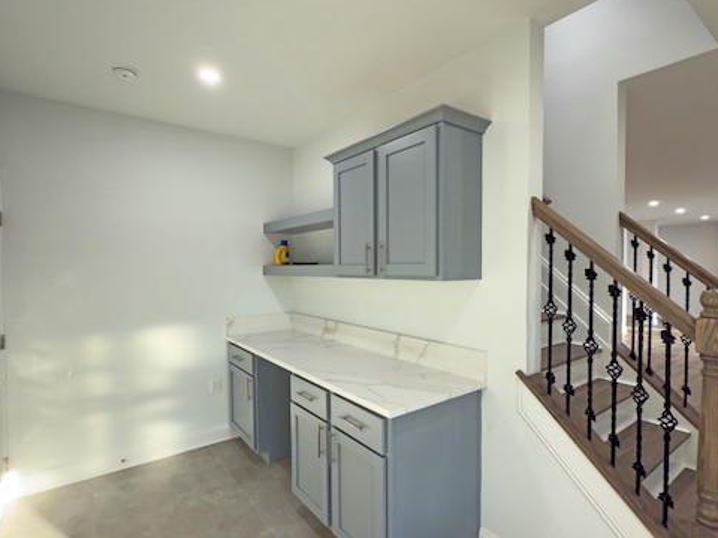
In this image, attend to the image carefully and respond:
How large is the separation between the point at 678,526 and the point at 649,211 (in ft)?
26.9

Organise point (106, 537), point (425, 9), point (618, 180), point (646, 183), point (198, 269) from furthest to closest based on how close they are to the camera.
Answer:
point (646, 183)
point (198, 269)
point (618, 180)
point (106, 537)
point (425, 9)

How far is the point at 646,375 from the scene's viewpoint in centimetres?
252

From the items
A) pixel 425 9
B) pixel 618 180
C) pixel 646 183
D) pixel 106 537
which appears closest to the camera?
pixel 425 9

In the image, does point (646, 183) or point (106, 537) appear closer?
point (106, 537)

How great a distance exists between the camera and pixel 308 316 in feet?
11.6

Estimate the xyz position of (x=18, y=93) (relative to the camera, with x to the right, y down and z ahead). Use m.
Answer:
(-2.26, -1.16, 2.60)

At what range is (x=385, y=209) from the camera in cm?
217

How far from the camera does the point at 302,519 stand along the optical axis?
2322mm

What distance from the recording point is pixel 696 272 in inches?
102

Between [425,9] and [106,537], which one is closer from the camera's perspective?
[425,9]

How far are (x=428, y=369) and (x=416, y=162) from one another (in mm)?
1188

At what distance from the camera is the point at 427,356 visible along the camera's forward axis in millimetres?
2376

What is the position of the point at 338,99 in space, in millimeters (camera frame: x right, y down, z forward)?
(-143, -1181, 2752)

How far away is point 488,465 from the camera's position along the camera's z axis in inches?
80.1

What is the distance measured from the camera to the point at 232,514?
7.76ft

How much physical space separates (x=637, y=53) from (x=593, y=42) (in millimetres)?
338

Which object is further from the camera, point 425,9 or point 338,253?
point 338,253

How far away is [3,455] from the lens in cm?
247

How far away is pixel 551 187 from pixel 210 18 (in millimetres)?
2506

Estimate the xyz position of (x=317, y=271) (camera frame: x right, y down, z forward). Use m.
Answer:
(-0.30, 0.02, 2.83)

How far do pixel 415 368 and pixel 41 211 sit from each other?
271cm

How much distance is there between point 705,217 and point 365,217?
10.3 meters
